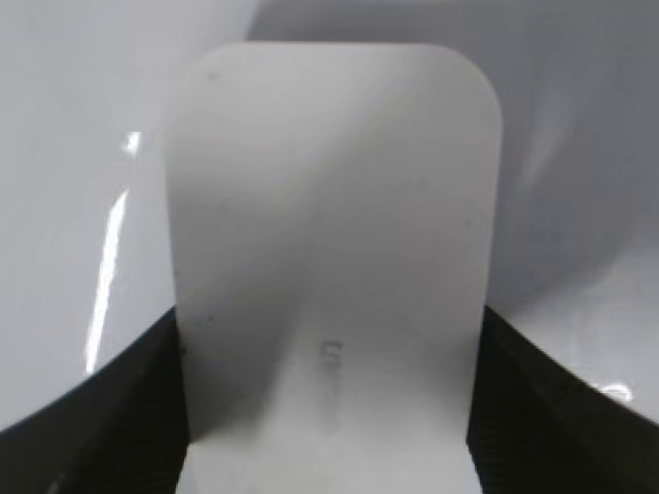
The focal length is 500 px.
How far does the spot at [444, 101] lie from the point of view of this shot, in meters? about 0.090 meters
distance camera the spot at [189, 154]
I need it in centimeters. about 9.3 centimeters
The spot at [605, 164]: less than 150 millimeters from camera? yes
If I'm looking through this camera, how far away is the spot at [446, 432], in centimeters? about 10.8 centimeters
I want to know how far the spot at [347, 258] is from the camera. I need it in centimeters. about 9.8 centimeters
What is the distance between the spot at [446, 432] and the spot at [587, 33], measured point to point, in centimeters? about 8.8 centimeters
